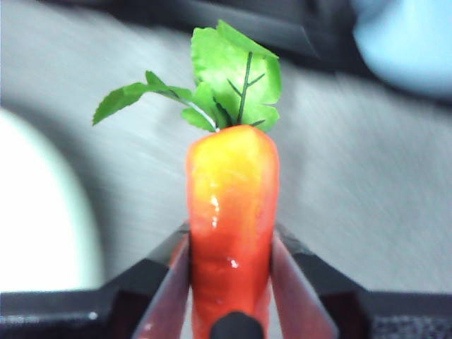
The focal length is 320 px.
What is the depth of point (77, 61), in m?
0.194
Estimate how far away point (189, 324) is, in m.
0.157
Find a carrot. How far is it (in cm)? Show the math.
Position in the image: (233, 164)
Opposite edges: (191, 232), (273, 230)
Span in pixels = sqrt((273 - 191)**2 + (232 - 230)**2) = 82 px
Actual span ~ 2.9 cm
Depth = focal length * actual span / span in pixels = 320 * 2.9 / 82 = 11.3 cm
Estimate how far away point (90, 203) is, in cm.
17.4
